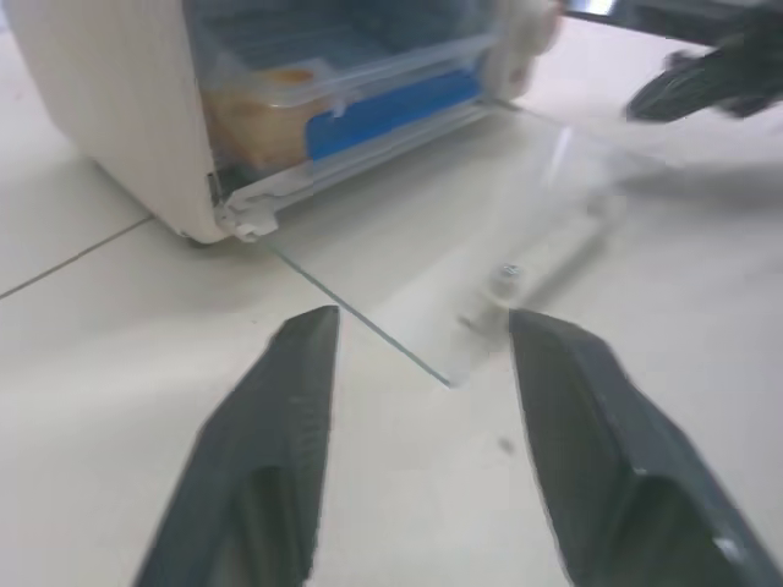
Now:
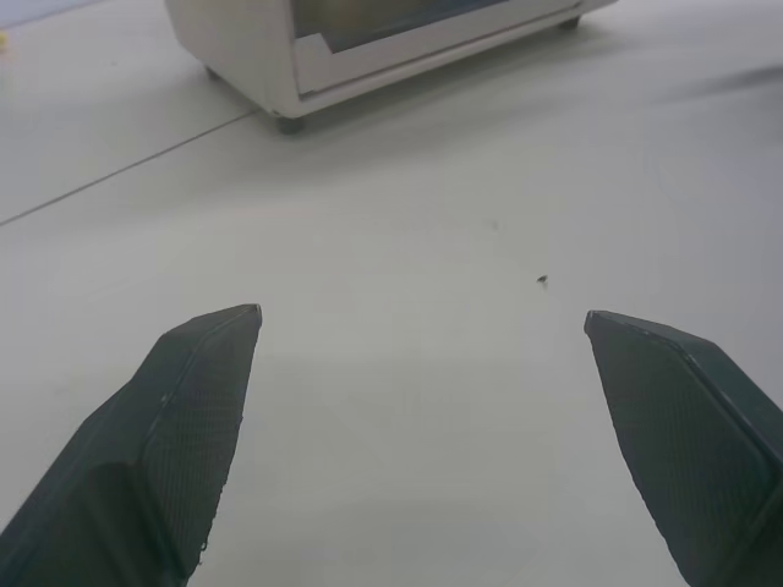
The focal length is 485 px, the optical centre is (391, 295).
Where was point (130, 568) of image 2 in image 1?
on the gripper
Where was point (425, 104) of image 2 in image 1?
[346, 211]
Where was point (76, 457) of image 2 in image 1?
on the gripper
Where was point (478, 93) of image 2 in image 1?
[400, 197]
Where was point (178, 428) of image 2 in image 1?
on the gripper
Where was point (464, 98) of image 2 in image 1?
[386, 203]
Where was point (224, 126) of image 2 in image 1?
[116, 237]
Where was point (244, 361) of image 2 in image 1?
on the gripper
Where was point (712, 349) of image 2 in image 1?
on the gripper
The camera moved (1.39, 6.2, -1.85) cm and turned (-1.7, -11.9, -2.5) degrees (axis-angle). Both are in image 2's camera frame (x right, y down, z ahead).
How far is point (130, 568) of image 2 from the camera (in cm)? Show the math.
In image 1: it moves with the camera, so can't triangulate
Depth by eye ≈ 6.0 cm
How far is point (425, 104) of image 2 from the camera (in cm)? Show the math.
In image 1: (346, 211)
Lens distortion: small
With the camera's turn undone = (346, 211) rotated by (1.7, 11.9, 2.5) degrees = (451, 196)
Shift in y = 196 - 104 = 92 px
Pixels from centre = 196 - 295 = -99 px
Depth = (focal length × move down - pixels from centre × move ahead) / shift = (485 × 6.2 - (-99) × (-1.85)) / 92 = (3007 - 183.15) / 92 = 2823.85 / 92 = 30.7 cm
